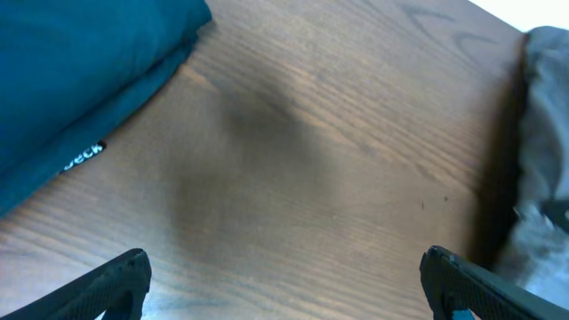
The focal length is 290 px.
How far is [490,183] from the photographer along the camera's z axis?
15.02 inches

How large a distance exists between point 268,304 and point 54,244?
17.3cm

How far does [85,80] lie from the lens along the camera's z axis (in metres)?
0.165

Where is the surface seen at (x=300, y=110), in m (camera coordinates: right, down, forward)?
(0.014, -0.054, 0.315)

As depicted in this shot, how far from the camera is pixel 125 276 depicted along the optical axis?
83mm

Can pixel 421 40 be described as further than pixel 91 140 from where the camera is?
Yes

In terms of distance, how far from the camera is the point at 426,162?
13.93 inches

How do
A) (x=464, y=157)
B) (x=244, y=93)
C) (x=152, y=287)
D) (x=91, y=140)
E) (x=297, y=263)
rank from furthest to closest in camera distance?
(x=464, y=157) > (x=244, y=93) > (x=297, y=263) > (x=152, y=287) > (x=91, y=140)

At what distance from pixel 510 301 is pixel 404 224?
0.896 feet

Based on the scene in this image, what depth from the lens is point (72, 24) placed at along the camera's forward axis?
0.538ft

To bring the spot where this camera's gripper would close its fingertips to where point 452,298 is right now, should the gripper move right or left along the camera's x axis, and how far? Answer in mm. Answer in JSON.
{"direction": "right", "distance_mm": 46}

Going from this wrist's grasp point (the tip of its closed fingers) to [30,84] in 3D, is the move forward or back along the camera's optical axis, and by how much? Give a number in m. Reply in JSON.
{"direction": "forward", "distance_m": 0.048}

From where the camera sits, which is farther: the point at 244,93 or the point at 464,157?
the point at 464,157

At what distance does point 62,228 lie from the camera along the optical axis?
0.712 ft

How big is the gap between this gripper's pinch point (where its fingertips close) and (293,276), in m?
0.184

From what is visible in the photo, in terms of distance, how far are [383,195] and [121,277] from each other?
0.936 feet

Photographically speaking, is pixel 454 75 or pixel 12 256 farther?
pixel 454 75

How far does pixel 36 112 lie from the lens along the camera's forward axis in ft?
0.475

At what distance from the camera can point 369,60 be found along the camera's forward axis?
368 mm

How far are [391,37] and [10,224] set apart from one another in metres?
0.446

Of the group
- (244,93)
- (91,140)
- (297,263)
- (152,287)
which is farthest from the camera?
(244,93)

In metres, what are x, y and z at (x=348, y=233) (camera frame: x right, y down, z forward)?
(0.062, 0.074, 0.294)

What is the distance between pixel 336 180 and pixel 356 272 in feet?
0.309

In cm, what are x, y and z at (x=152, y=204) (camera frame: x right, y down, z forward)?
(-11.3, 3.7, 24.2)

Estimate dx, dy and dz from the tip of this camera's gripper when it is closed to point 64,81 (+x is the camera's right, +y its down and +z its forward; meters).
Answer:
(-0.120, -0.077, 0.060)

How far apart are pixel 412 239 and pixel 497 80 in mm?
311

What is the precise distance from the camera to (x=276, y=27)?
1.101 feet
